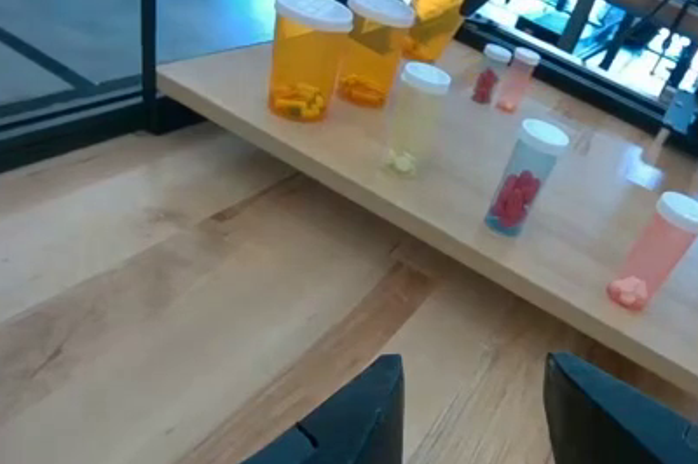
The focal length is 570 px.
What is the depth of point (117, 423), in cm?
21.8
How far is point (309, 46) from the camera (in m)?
0.321
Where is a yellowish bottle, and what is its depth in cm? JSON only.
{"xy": [314, 16], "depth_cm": 31.2}
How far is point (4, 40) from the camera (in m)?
2.076
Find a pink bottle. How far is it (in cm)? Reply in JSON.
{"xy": [683, 217], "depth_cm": 26.7}
